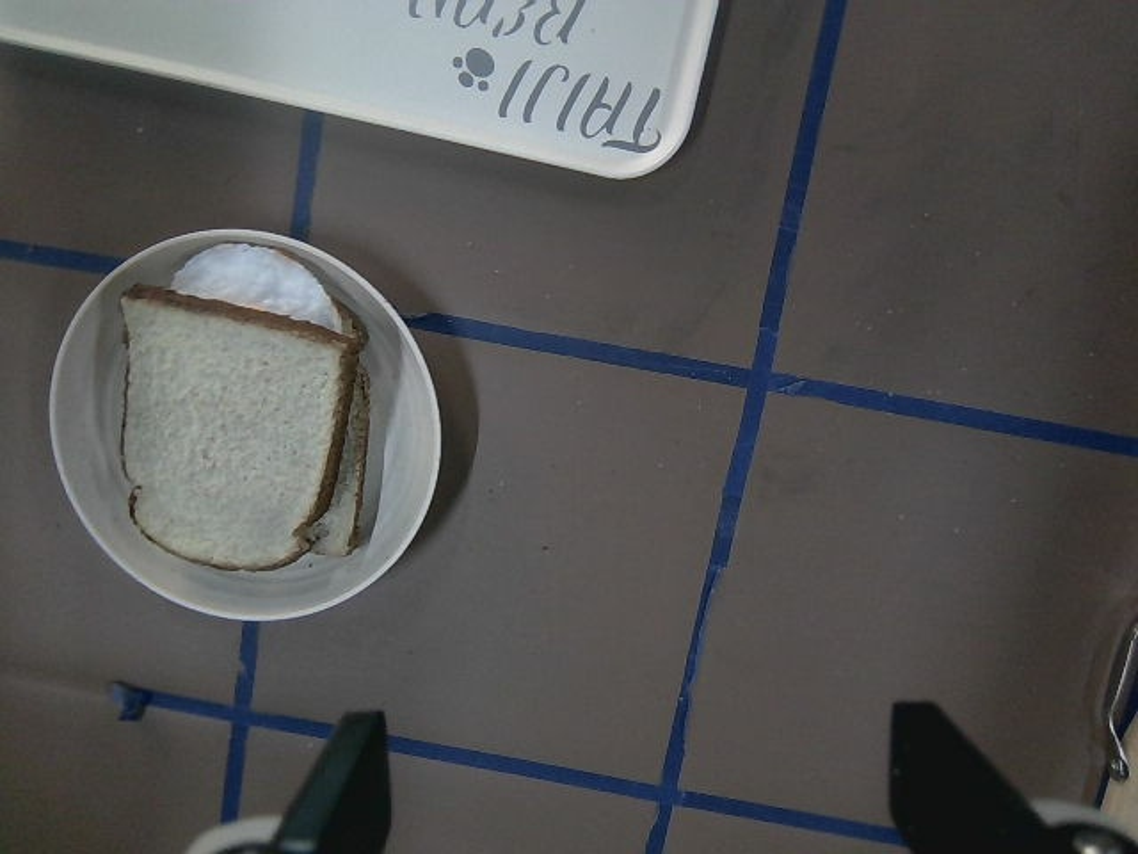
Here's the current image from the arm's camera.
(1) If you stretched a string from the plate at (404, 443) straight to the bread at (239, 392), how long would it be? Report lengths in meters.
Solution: That's roughly 0.083 meters.
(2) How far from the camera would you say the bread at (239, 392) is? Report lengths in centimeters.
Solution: The depth is 39.4 centimeters.
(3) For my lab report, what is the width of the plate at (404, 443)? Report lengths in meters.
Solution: I'd estimate 0.199 meters.
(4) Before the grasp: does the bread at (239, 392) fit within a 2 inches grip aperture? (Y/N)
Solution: N
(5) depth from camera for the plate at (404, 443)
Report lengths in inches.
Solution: Close to 16.9 inches.
